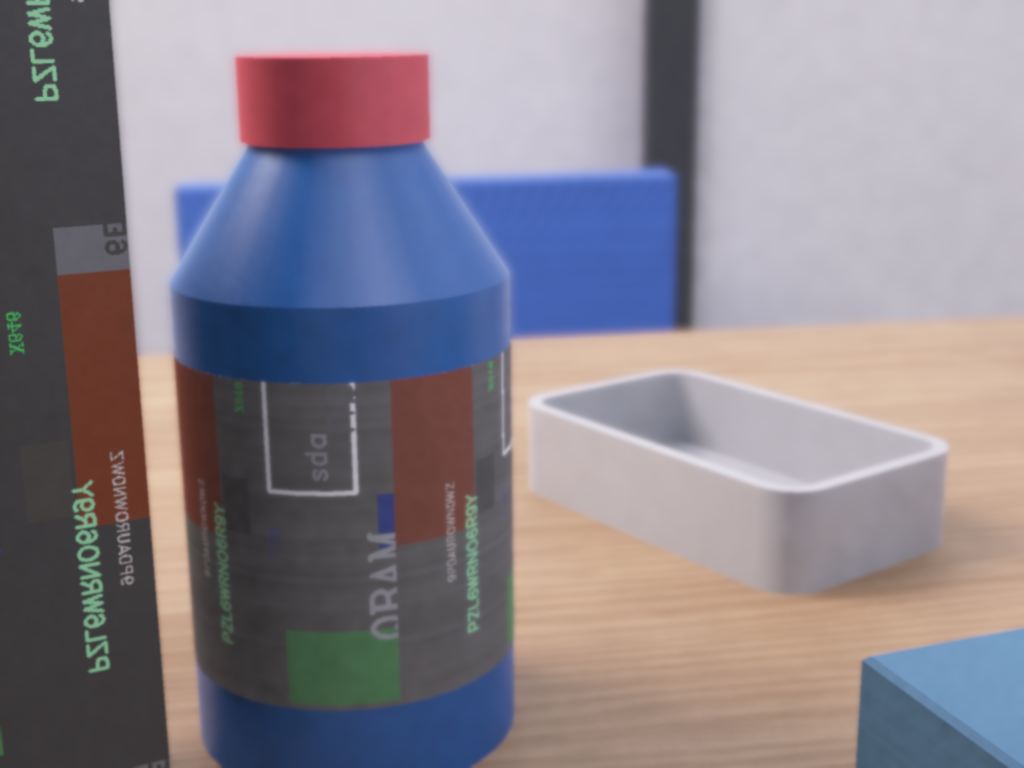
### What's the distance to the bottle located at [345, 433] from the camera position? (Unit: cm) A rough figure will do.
20 cm

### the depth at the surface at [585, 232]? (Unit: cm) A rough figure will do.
196 cm

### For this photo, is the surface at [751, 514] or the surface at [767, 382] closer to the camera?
the surface at [751, 514]

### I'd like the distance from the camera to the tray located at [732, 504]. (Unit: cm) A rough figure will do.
30 cm

